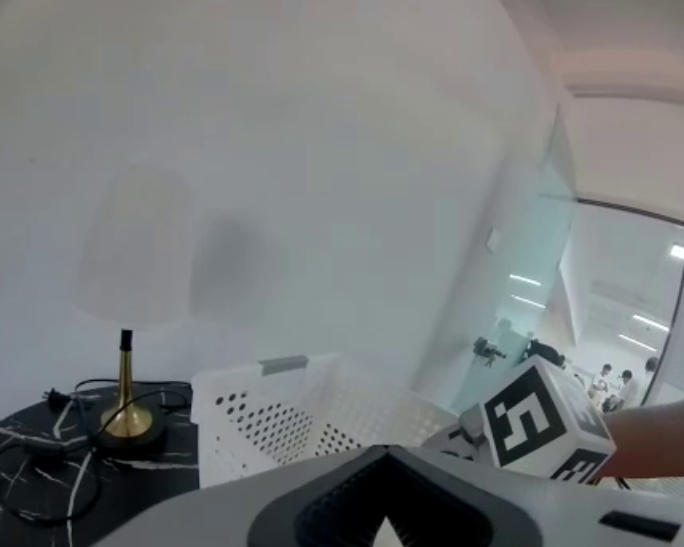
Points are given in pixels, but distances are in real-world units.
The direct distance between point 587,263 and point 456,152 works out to 97.6 inches.
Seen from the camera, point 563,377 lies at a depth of 4.4 inches.
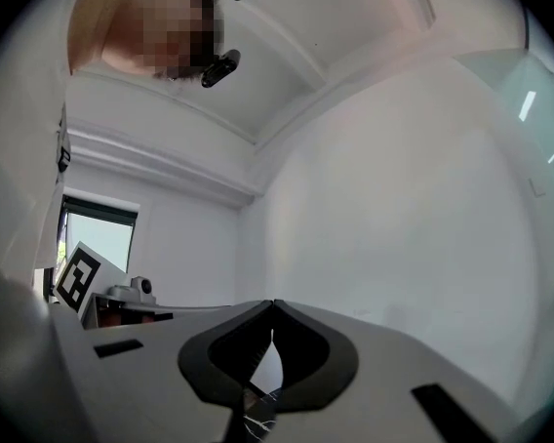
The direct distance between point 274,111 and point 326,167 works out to 59.2 inches.
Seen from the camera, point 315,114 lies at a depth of 48.5 inches.
